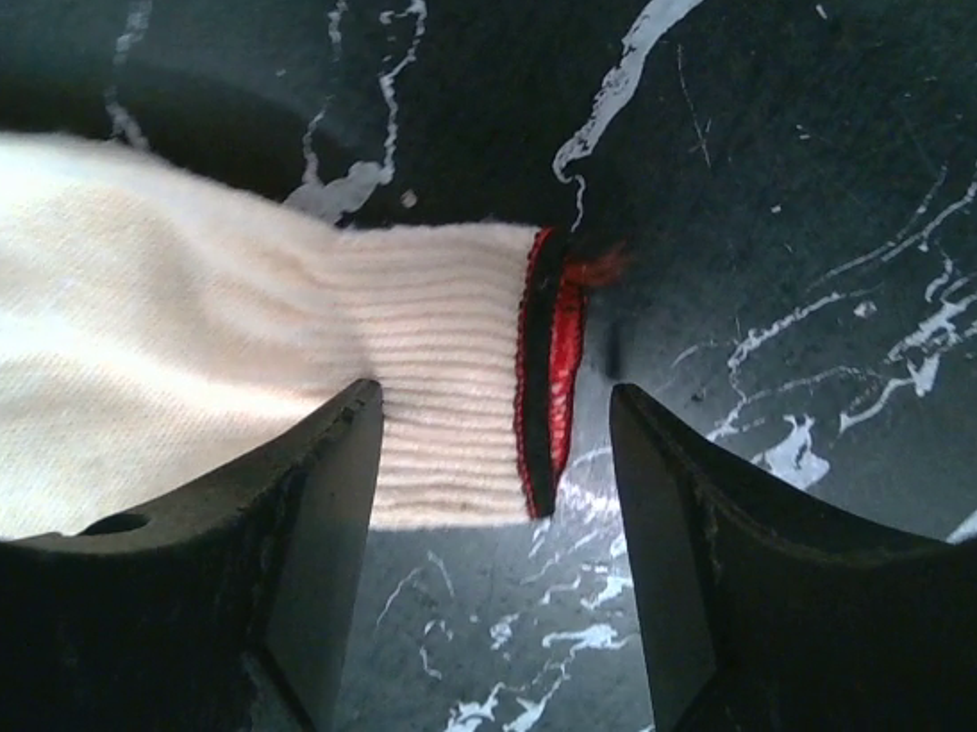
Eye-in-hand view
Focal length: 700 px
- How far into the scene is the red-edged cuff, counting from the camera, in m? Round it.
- Roughly 0.14 m.
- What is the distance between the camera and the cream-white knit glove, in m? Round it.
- Roughly 0.13 m.
